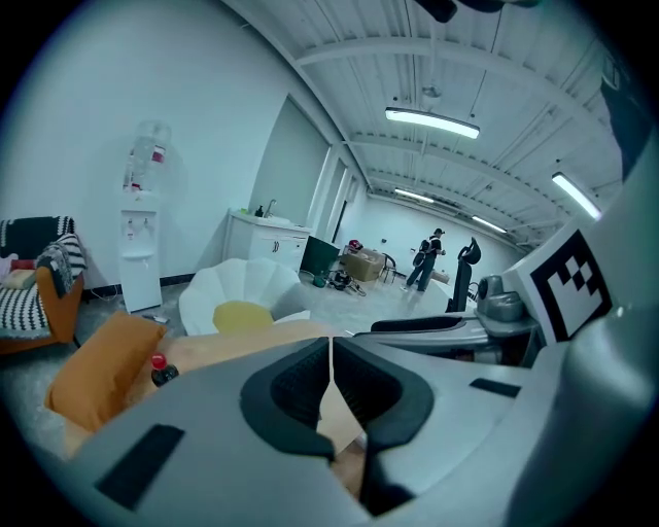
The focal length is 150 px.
Looking at this photo, is the spot at pixel 291,278 farther from the camera than the spot at pixel 420,347? Return a boolean. true
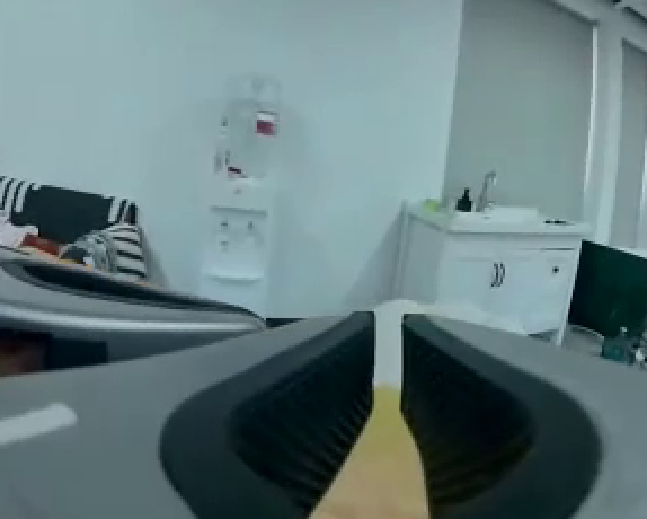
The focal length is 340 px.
Looking at this photo, is the spot at pixel 539,326 farther from the camera than the spot at pixel 145,294? Return a boolean. true
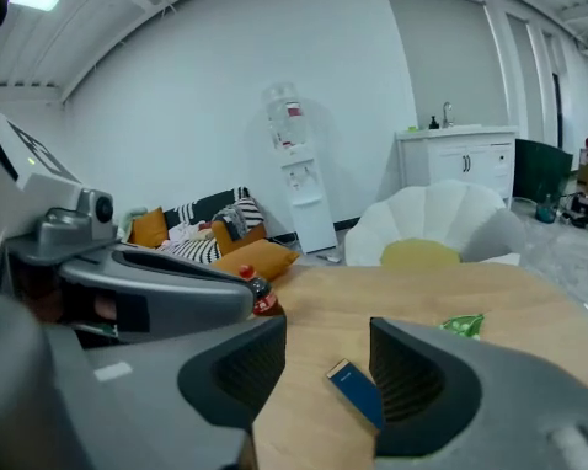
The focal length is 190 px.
Looking at this photo, is the spot at pixel 404,197 farther from the camera than the spot at pixel 159,167? Return a boolean. false
